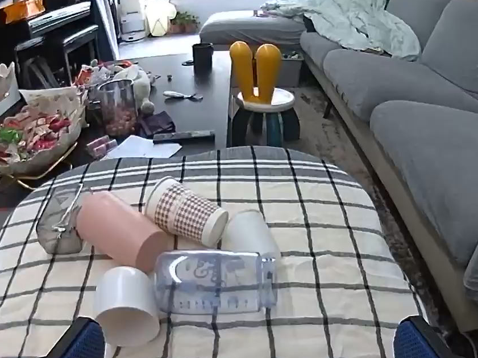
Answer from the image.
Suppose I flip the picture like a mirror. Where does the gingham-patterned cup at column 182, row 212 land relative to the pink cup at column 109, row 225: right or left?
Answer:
Left.
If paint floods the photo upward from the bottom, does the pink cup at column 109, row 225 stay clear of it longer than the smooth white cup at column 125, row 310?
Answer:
Yes.
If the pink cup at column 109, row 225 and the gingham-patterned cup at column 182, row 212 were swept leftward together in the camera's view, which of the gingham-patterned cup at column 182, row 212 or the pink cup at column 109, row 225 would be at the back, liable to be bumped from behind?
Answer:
The gingham-patterned cup.
